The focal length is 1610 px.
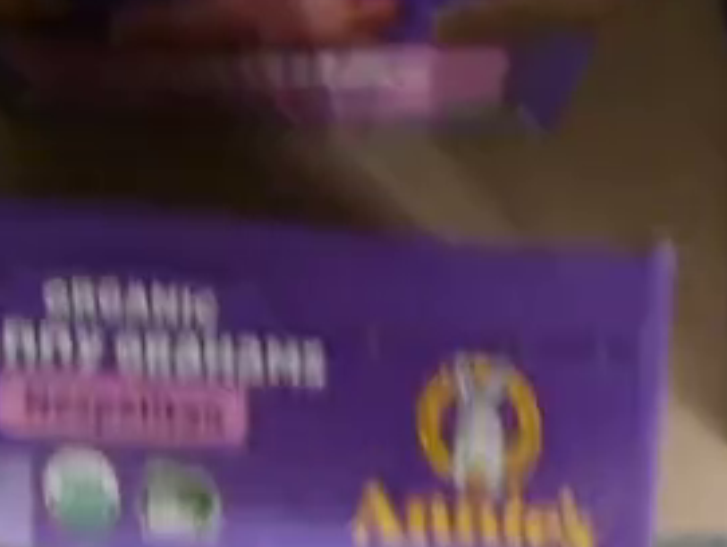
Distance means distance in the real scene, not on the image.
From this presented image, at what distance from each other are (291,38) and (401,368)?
0.442 ft

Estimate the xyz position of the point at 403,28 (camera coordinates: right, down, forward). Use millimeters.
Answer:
(8, -47, 318)

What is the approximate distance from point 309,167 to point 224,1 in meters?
0.118

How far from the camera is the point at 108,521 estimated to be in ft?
0.668

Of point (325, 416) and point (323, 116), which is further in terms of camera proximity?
point (323, 116)

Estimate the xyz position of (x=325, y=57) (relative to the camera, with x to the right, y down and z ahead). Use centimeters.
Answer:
(-0.8, -4.4, 33.9)

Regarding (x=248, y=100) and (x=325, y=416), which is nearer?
(x=325, y=416)

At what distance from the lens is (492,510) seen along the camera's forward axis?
0.663 feet

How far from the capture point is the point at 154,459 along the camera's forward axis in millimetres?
203

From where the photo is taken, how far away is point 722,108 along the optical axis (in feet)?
1.364

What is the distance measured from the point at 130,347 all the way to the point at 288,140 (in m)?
0.214

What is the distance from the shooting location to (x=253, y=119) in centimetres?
40.3

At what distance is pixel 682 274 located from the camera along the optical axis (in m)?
0.409

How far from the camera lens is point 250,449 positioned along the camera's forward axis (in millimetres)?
203

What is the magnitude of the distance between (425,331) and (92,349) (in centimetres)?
4.2

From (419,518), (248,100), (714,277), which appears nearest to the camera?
(419,518)

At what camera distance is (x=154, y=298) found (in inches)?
8.11

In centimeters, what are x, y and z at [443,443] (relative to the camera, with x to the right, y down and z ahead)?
(1.0, 2.1, 20.3)

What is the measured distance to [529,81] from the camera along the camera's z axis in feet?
1.179

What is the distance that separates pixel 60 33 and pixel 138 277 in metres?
0.132

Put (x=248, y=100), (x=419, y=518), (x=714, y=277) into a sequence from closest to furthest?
(x=419, y=518) < (x=248, y=100) < (x=714, y=277)

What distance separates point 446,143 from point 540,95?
0.164ft

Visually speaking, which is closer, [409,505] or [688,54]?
[409,505]
